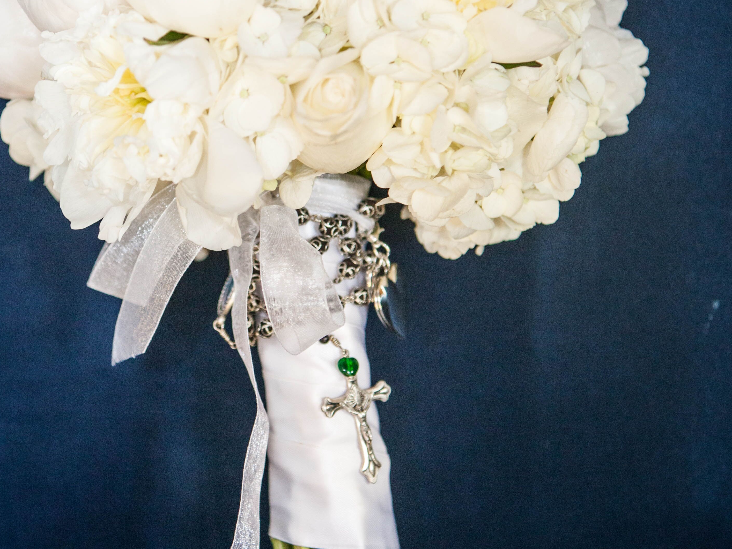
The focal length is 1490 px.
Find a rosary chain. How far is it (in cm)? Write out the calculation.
Pixel: (348, 268)
Edge pixels: (216, 329), (382, 238)
Size in the image = sqrt((382 - 216)**2 + (329 - 238)**2) = 189 px
True size ~ 7.4 cm
Distance = focal length * true size / size in the image = 1490 * 7.4 / 189 = 58.3 cm
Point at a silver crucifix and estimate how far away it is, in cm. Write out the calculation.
Pixel: (359, 416)
Edge pixels: (352, 377), (372, 483)
Size in the image = sqrt((372 - 352)**2 + (483 - 377)**2) = 108 px
True size ~ 4.2 cm
Distance = focal length * true size / size in the image = 1490 * 4.2 / 108 = 57.9 cm
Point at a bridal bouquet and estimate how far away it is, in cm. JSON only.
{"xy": [289, 118], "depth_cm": 49.9}
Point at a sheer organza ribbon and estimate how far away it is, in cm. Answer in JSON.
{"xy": [284, 300], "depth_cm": 55.2}
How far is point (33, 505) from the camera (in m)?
0.717
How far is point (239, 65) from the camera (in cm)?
49.1
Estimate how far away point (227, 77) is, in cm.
49.5
